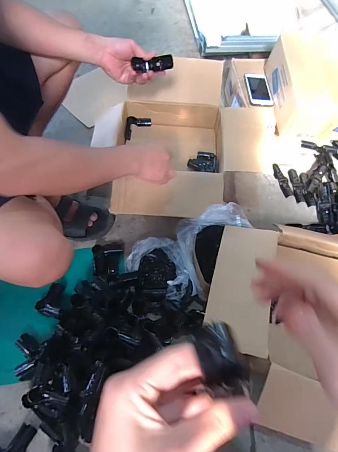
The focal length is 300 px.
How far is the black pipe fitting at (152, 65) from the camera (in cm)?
73.1
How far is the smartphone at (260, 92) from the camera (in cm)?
102.1
